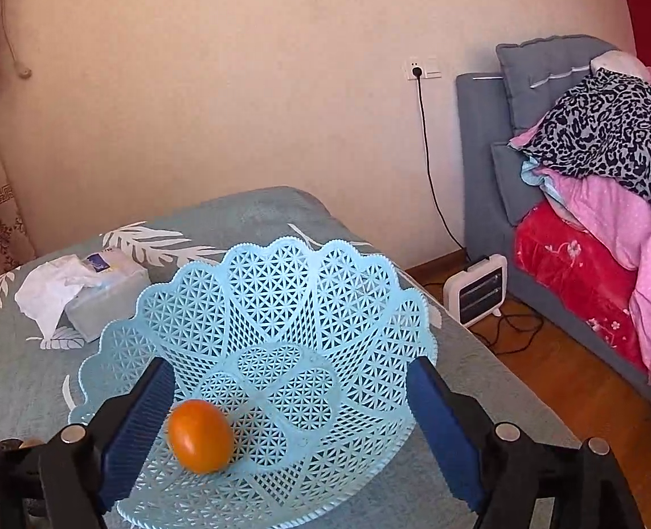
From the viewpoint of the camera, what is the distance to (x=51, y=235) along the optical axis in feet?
3.02

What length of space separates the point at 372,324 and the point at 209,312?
0.420ft

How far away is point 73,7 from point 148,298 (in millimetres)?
1134

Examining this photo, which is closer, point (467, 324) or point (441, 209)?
point (467, 324)

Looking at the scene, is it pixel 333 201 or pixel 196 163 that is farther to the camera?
pixel 333 201

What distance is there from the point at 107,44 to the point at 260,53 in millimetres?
497

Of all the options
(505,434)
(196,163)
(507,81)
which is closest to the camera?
(505,434)

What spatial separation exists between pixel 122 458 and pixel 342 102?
1234 millimetres

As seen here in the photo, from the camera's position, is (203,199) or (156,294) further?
(203,199)

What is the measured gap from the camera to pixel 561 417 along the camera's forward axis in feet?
2.72

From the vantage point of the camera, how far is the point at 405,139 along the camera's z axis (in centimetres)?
127.3

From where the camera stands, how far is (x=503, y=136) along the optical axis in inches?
49.18

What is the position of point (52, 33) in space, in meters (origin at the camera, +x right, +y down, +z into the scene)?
(-0.827, -0.748, 0.664)

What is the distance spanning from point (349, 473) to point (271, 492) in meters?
0.05

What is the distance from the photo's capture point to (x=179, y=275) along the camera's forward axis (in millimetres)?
257

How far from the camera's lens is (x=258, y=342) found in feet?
0.85

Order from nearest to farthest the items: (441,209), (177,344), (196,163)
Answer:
(177,344) → (196,163) → (441,209)

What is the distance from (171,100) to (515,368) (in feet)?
4.67

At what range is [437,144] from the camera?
1.33 meters

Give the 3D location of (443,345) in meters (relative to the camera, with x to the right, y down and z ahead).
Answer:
(0.081, 0.054, 0.226)

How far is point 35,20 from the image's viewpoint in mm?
610

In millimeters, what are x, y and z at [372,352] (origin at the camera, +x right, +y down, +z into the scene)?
(30, 54, 210)

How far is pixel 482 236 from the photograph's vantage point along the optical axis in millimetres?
1440
